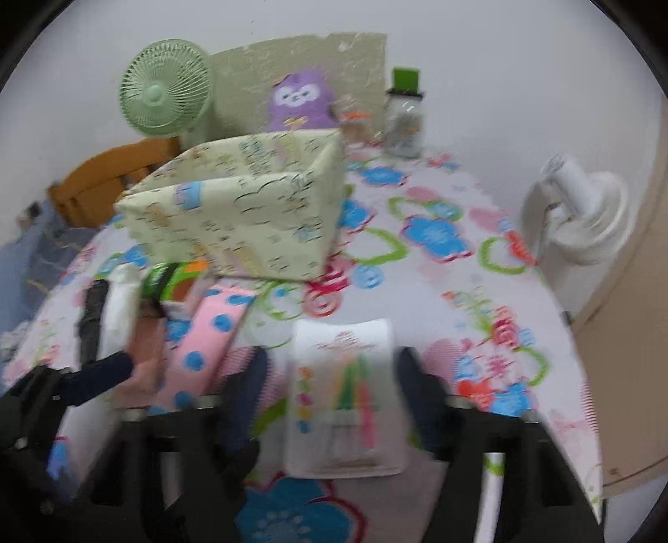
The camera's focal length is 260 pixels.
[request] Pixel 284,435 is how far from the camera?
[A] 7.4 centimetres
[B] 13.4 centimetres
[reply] B
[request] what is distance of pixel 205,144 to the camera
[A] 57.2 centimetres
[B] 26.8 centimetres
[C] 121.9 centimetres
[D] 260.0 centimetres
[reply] B
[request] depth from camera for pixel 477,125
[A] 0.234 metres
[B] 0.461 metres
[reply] B
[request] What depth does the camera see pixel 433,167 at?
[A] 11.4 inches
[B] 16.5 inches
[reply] B
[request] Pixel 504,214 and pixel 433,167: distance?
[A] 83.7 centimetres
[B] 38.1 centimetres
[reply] B
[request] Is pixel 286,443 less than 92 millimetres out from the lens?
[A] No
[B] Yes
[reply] A
